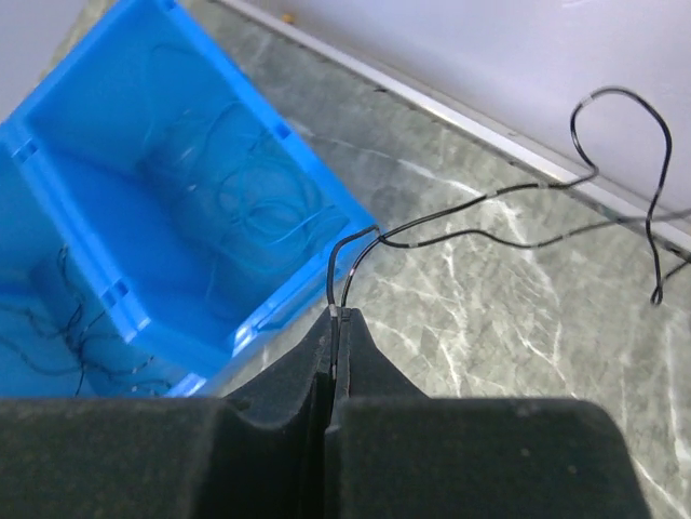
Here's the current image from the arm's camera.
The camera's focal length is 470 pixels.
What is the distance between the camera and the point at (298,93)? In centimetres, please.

About 41.4 cm

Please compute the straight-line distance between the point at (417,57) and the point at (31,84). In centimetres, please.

About 41.4 cm

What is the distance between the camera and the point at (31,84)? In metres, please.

About 0.505 m

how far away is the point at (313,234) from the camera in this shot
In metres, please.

About 0.386 m

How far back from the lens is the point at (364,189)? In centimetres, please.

About 38.2 cm

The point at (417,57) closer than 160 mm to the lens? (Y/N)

N

